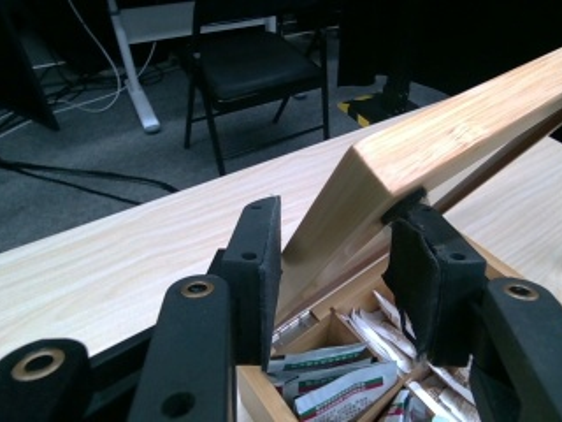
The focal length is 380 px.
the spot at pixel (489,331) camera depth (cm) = 6.5
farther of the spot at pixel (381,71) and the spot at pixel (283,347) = spot at pixel (381,71)
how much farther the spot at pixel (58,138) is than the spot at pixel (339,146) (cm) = 112.7
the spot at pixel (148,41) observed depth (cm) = 202.6
